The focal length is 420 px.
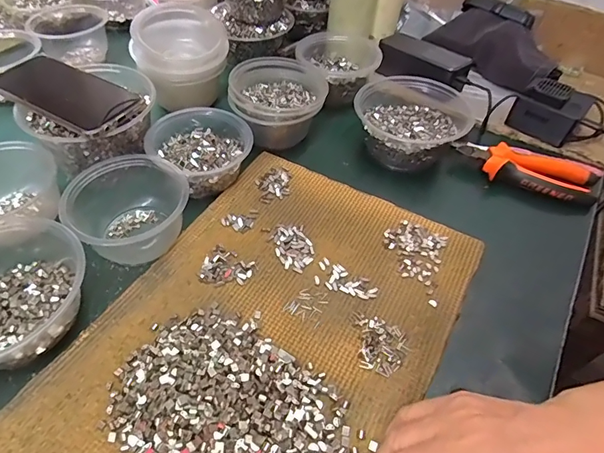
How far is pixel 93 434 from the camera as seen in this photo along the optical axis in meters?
0.300

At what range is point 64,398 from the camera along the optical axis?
1.036 feet

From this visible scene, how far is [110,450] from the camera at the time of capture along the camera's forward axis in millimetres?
293

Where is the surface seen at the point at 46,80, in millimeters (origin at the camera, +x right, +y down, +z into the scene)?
(-372, -213, 593)

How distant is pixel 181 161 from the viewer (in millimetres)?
448

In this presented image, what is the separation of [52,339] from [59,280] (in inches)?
2.31

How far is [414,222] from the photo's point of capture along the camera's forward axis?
0.452 meters

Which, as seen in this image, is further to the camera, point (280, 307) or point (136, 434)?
point (280, 307)

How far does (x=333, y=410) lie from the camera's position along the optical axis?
12.63 inches

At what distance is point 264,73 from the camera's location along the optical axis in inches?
21.12

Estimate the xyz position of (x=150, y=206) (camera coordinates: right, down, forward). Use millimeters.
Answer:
(-163, -22, 445)

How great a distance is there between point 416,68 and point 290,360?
45.6 cm

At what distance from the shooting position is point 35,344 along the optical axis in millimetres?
321

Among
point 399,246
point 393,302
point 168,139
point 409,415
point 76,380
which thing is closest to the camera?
point 409,415

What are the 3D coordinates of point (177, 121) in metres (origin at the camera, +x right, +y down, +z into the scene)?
(-0.146, -0.123, 0.486)

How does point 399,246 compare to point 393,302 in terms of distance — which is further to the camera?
point 399,246

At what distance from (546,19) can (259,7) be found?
1.431 ft

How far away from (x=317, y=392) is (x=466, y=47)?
21.19 inches

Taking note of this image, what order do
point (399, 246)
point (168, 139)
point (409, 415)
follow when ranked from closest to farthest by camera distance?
point (409, 415), point (399, 246), point (168, 139)

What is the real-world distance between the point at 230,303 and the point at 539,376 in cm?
26.2

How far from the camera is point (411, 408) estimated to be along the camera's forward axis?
11.40 inches

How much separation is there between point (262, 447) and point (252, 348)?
73mm

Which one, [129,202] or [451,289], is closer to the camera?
[451,289]
